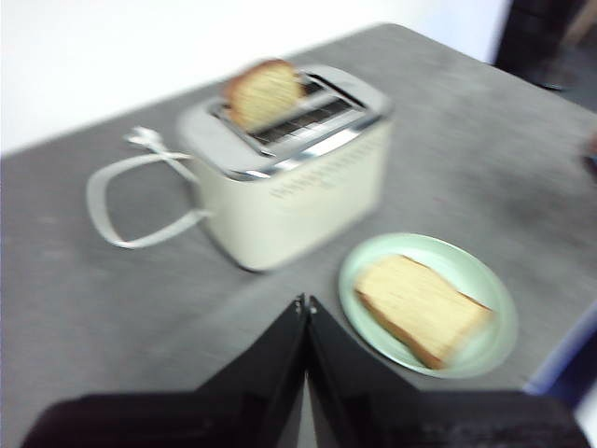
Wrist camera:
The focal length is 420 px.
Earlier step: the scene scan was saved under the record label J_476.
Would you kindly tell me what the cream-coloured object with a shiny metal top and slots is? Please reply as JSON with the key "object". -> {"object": "toaster"}
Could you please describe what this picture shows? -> A dark gripper is over a grey surface holding a cream toaster with bread in one slot, its white cord, and a pale green plate with a slice of bread on it.
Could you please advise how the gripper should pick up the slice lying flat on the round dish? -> Grip it lightly by its opposite edges so that it isn't squashed or torn.
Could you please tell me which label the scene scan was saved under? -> J_476
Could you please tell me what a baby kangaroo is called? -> A joey
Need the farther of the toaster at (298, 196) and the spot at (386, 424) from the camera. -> Probably the toaster at (298, 196).
